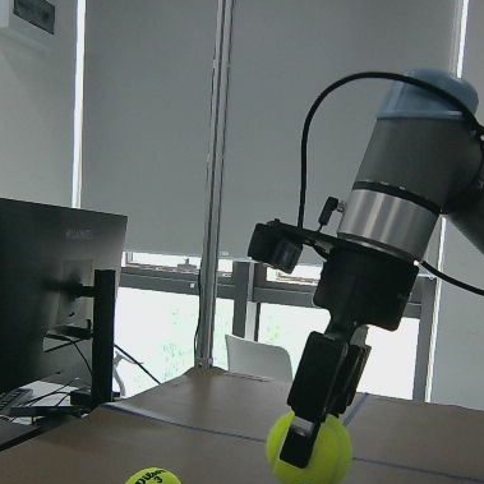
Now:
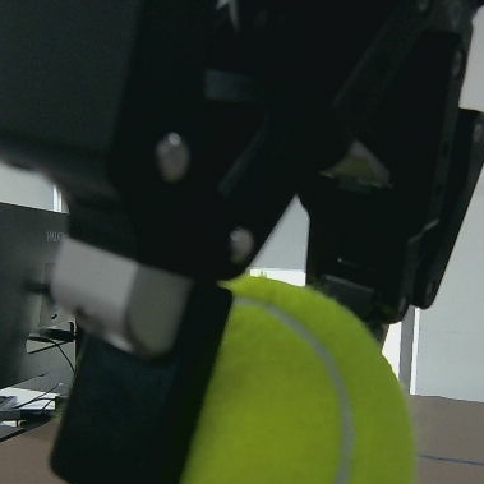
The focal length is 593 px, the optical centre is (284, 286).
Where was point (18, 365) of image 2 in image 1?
[35, 363]
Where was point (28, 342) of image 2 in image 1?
[45, 340]
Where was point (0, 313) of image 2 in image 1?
[18, 312]
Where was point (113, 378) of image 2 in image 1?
on the gripper
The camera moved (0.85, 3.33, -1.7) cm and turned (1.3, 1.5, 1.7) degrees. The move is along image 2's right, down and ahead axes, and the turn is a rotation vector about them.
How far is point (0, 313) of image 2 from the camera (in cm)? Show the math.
Same point in image 1: (18, 312)
Lens distortion: small
Without the rotation = (18, 312) rotated by (-1.3, -1.5, -1.7) degrees = (0, 334)
Parallax in y = 334 - 313 = 21 px
Pixels from centre = 334 - 286 = 48 px
Depth = (focal length × move down - pixels from centre × move ahead) / parallax = (593 × 3.33 - 48 × (-1.7)) / 21 = (1974.69 - (-81.6)) / 21 = 2056.29 / 21 = 97.9 cm
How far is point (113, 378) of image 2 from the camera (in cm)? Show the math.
Same point in image 1: it moves with the camera, so can't triangulate
Depth by eye ≈ 9.6 cm
